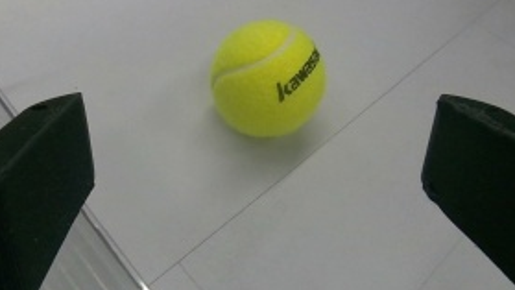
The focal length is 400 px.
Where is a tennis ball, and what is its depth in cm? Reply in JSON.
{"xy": [268, 63], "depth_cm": 20.4}
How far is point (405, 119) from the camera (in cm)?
26.9
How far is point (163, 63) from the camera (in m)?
0.28
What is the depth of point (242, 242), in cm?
21.2
